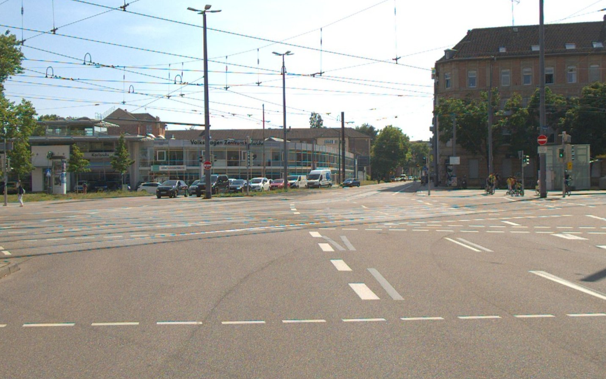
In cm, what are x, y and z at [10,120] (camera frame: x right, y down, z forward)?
(-3090, -688, 7127)

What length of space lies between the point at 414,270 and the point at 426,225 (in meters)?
9.85

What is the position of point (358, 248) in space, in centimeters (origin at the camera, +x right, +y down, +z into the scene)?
(124, 127, 1551)

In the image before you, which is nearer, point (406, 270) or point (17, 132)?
point (406, 270)

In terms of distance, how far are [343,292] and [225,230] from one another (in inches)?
408

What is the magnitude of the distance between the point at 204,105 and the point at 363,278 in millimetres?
41989

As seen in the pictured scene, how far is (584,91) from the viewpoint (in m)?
75.9

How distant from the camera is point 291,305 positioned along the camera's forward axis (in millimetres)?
8819

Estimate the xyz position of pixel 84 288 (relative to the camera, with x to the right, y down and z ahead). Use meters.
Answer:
(-3.17, 1.37, 9.89)

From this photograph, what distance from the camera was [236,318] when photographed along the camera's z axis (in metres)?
7.94

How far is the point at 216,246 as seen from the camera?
15661 mm

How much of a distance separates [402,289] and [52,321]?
4929 mm

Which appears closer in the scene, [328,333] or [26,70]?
[328,333]

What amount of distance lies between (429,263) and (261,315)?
5851mm

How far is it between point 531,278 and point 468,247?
456cm

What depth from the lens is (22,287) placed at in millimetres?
9817

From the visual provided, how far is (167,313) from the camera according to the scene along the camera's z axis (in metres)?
8.05

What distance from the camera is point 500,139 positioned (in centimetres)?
8008

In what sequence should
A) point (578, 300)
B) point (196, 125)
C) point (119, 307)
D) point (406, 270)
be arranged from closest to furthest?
1. point (119, 307)
2. point (578, 300)
3. point (406, 270)
4. point (196, 125)

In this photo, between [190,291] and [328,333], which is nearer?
[328,333]

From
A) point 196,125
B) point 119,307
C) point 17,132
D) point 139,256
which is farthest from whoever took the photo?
point 17,132

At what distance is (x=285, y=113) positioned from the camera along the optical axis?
7371cm

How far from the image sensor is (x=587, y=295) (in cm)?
967
